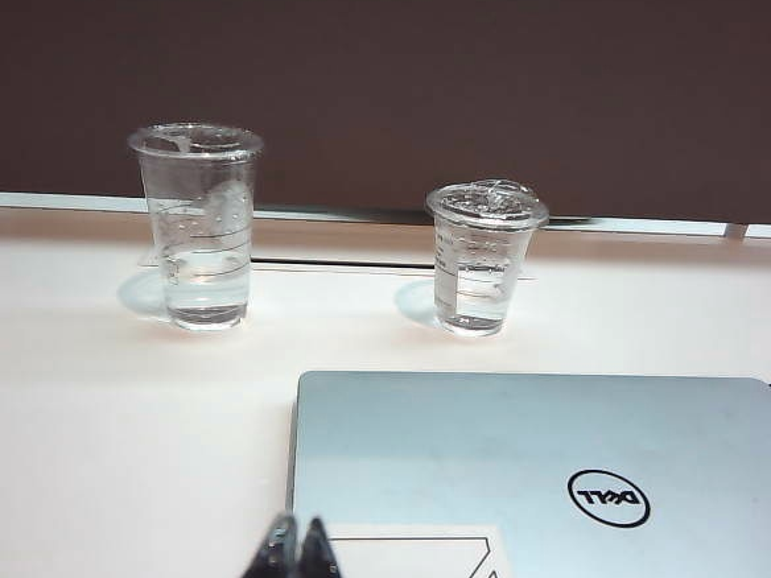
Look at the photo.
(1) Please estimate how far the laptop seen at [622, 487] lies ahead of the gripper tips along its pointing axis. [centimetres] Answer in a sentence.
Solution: The approach-axis offset between the TCP and the laptop seen at [622, 487] is 16.9 cm.
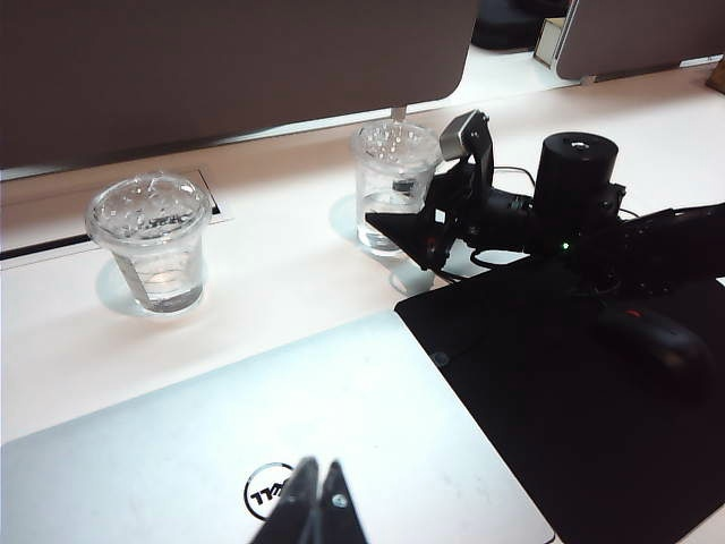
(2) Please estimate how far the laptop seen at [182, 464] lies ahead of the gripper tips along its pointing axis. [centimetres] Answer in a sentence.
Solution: The approach-axis offset between the TCP and the laptop seen at [182, 464] is 19.0 cm.
